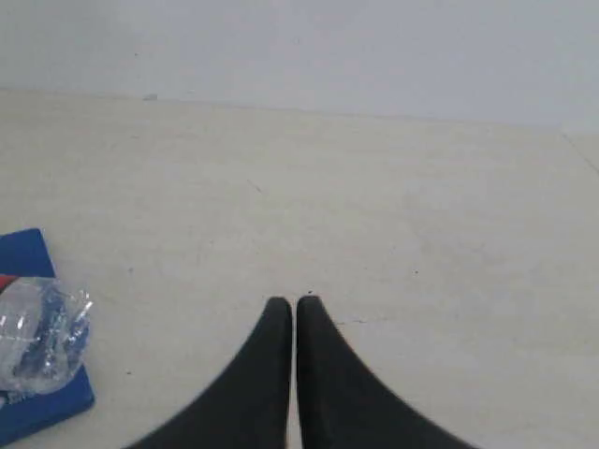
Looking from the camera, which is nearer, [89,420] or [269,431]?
[269,431]

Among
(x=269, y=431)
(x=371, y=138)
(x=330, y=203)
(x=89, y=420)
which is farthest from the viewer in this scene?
(x=371, y=138)

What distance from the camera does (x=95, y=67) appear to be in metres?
0.660

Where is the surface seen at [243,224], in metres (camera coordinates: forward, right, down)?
(0.444, -0.052, 0.020)

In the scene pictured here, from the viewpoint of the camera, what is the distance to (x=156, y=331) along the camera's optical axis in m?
0.331

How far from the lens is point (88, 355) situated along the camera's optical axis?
0.309 m

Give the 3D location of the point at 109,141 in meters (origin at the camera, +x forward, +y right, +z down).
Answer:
(0.562, -0.228, -0.075)

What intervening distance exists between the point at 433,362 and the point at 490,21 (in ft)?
1.543

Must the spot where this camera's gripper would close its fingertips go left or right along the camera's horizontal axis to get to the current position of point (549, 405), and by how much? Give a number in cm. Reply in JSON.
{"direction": "right", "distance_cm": 16.4}

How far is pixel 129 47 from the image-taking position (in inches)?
25.22

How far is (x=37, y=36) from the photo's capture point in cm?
63.7

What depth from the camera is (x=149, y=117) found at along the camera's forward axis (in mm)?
631

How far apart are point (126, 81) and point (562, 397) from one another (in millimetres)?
634

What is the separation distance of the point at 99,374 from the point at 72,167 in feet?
0.916

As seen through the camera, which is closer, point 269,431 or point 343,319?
point 269,431

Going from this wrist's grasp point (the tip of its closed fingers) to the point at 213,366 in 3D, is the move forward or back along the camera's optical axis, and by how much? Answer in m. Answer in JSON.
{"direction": "forward", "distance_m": 0.190}

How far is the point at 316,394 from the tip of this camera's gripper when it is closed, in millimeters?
46

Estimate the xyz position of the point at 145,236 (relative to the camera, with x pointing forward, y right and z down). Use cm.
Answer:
(41.9, -13.8, 2.9)

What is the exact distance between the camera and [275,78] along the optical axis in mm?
659

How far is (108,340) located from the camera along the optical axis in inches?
12.62

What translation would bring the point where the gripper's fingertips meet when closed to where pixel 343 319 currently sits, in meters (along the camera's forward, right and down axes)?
(0.232, 0.036, 0.056)

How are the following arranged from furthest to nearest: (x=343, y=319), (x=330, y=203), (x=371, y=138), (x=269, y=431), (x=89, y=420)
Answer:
(x=371, y=138) > (x=330, y=203) > (x=343, y=319) > (x=89, y=420) > (x=269, y=431)

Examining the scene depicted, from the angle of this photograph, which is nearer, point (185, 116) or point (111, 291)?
point (111, 291)

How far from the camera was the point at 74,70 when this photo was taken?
2.180 ft

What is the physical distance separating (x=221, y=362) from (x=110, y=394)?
70 millimetres

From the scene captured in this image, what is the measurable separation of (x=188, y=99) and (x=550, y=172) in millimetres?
500

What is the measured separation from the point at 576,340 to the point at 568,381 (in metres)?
0.043
